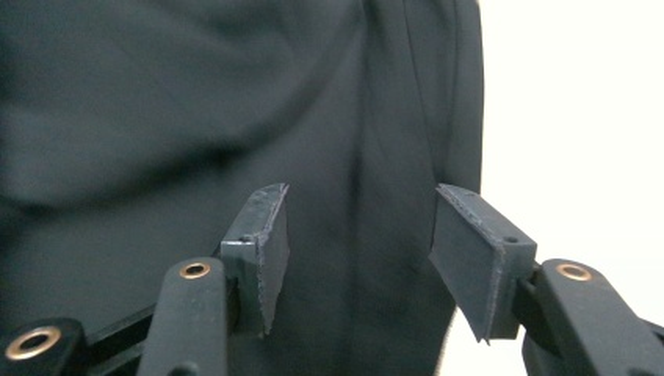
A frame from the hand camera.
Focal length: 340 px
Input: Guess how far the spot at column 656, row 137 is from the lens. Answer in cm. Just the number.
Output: 15.9
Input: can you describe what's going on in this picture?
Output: a robot gripper with two dark fingers is held in front of a piece of dark, wrinkled fabric. a bright, plain white area shows on the right side, and there are brass-coloured rings on the gripper's joints.
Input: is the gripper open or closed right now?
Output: open, with a gap between the fingers
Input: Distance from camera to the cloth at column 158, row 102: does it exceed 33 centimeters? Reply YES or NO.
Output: NO
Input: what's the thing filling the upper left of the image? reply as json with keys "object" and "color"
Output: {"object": "fabric", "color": "dark grey"}
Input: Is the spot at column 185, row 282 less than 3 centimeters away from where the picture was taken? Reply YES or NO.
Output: NO
